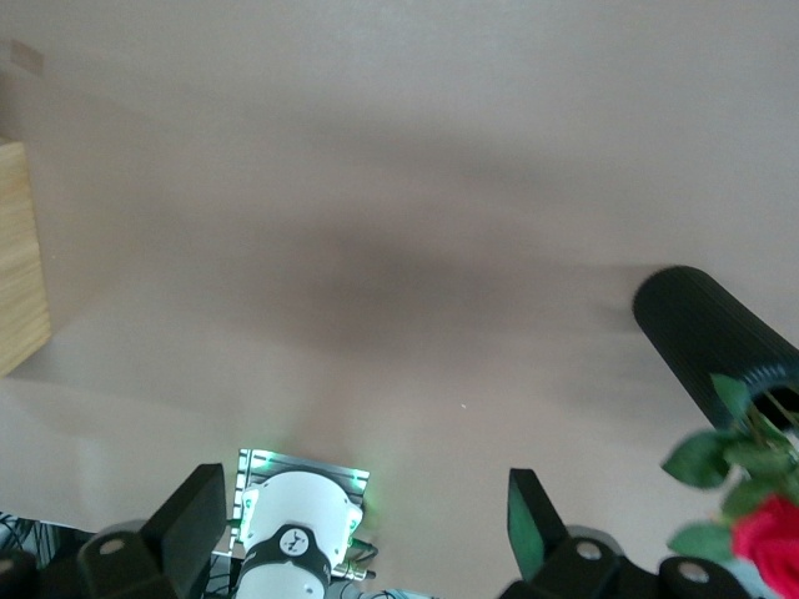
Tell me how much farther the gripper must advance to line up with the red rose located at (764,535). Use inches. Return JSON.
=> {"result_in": 5.1}
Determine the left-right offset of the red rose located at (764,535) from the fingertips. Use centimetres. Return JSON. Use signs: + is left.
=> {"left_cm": -24.4}
